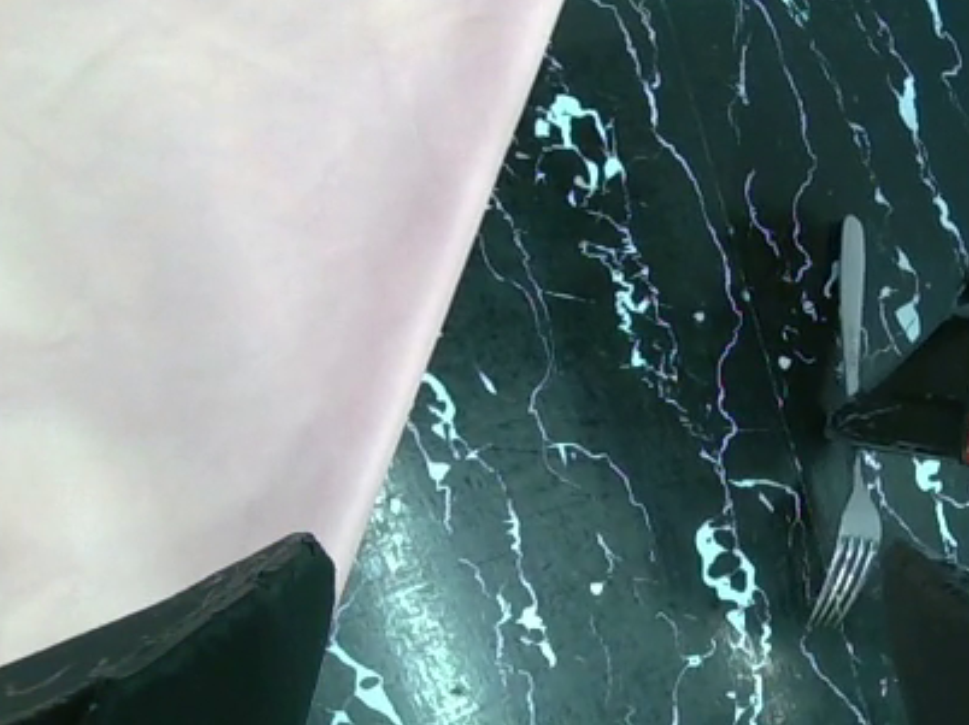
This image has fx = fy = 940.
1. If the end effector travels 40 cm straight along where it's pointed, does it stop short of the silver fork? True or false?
False.
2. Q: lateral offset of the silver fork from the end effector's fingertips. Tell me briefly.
Just about 11.0 cm to the right.
